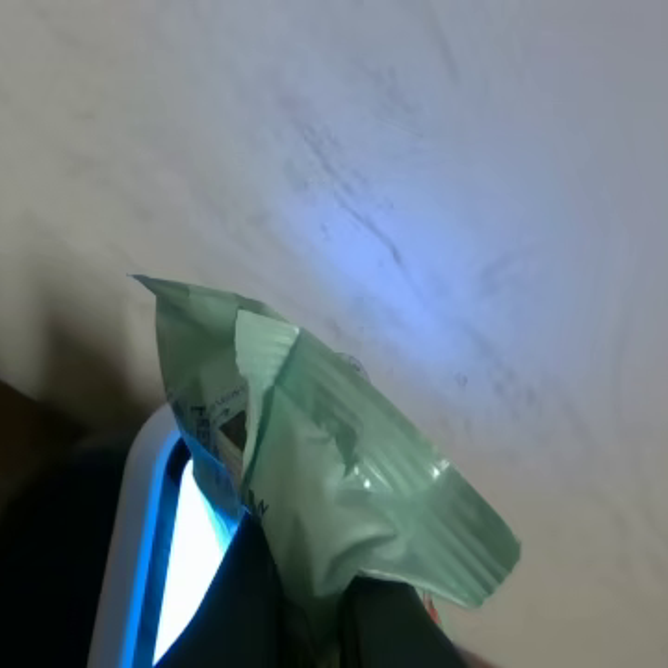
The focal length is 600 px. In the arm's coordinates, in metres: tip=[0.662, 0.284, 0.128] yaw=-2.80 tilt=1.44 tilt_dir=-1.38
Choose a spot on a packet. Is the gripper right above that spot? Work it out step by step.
Packet: at (364, 503)
Spot straight below the gripper: (297, 552)
Offset right in the image ≈ -0.010 m, ignoring height (the point only appears right of the landing spot because of the viewpoint)
Offset up in the image ≈ -0.007 m, ignoring height (the point only appears above the landing spot because of the viewpoint)
Image right, in the arm's axes = (cos(yaw), sin(yaw)) = (cos(-2.80), sin(-2.80)) = (-0.942, -0.335)
Image up, in the arm's axes = (-sin(yaw), cos(yaw)) = (0.335, -0.942)
Move = offset right × image right + offset up × image up = -0.010 × (-0.942, -0.335) + (-0.007) × (0.335, -0.942) = (0.007, 0.010) m
Goal = tip + move = (0.662, 0.284) + (0.007, 0.010) = (0.669, 0.294) m
Distance to move = √(0.007² + 0.010²) = 0.012 m
Lined up (within 0.02 m)? 0.012 < 0.02, so yes
